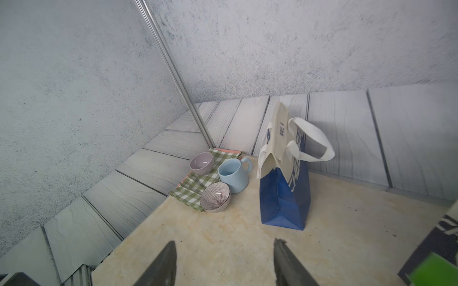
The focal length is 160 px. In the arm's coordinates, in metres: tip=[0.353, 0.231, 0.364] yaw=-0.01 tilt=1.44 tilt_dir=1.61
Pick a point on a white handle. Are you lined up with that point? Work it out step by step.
White handle: pixel (304, 125)
Going straight down, the gripper lands: below the picture
Offset right in the picture ≈ 0.140 m
Offset up in the picture ≈ 0.286 m
Picture right, in the arm's axes = (cos(yaw), sin(yaw)) = (cos(-0.01), sin(-0.01)) = (1.000, -0.010)
Picture up, in the arm's axes = (-sin(yaw), cos(yaw)) = (0.010, 1.000)
Move = offset right · picture right + offset up · picture up = 0.140 · (1.000, -0.010) + 0.286 · (0.010, 1.000) = (0.143, 0.285) m
New position = tip + move = (0.353, 0.231) + (0.143, 0.285) = (0.496, 0.516) m
Distance to move = √(0.143² + 0.285²) = 0.319 m
Lined up (within 0.02 m)? 0.319 ≥ 0.02, so no
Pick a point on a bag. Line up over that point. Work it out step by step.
Bag: pixel (283, 189)
Going straight down, the gripper lands: below the picture
Offset right in the picture ≈ 0.058 m
Offset up in the picture ≈ 0.217 m
Picture right, in the arm's axes = (cos(yaw), sin(yaw)) = (cos(-0.01), sin(-0.01)) = (1.000, -0.010)
Picture up, in the arm's axes = (-sin(yaw), cos(yaw)) = (0.010, 1.000)
Move = offset right · picture right + offset up · picture up = 0.058 · (1.000, -0.010) + 0.217 · (0.010, 1.000) = (0.060, 0.216) m
New position = tip + move = (0.353, 0.231) + (0.060, 0.216) = (0.413, 0.447) m
Distance to move = √(0.060² + 0.216²) = 0.224 m
Lined up to begin with (within 0.02 m)? 0.224 ≥ 0.02, so no
